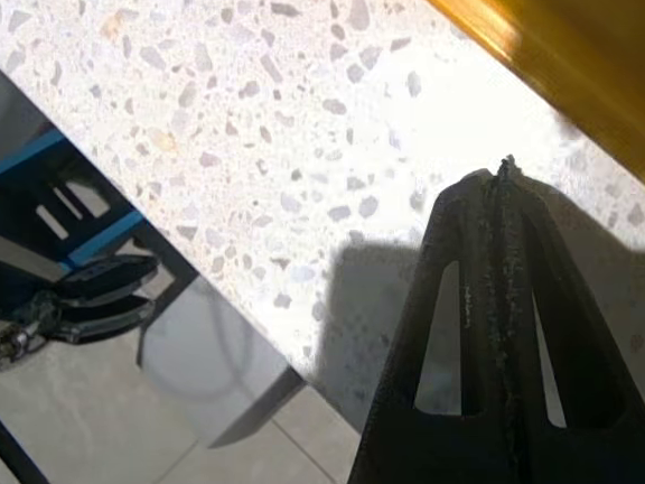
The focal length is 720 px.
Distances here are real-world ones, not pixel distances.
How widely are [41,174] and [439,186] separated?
2.500 feet

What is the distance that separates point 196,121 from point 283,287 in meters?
0.036

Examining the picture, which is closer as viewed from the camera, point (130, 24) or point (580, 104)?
point (580, 104)

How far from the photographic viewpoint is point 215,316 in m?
0.928

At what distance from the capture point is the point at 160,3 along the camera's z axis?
0.139m

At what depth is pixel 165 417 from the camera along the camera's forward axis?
44.99 inches

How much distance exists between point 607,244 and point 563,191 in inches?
0.48

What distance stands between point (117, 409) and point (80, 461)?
4.55 inches

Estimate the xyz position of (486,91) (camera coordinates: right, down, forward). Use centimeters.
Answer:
(2.8, -2.6, 12.3)

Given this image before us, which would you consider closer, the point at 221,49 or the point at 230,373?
the point at 221,49

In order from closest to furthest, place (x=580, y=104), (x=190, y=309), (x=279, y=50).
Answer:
(x=580, y=104) < (x=279, y=50) < (x=190, y=309)

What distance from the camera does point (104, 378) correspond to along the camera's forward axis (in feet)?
3.820

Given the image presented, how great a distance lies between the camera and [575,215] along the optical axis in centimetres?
12.2

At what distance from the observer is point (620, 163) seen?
0.112m

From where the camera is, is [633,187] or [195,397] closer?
[633,187]

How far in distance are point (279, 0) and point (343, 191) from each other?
3.6 cm

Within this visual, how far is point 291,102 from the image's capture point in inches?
5.31

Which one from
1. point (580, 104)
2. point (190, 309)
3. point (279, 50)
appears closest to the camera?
point (580, 104)

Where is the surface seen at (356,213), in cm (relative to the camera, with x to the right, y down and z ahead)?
(0.7, -0.5, 13.6)

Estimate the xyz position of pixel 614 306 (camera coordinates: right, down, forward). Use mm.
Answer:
(52, 12, 123)

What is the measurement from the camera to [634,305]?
0.401ft

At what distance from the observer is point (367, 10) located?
12.6 cm

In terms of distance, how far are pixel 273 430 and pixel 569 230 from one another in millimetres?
1016
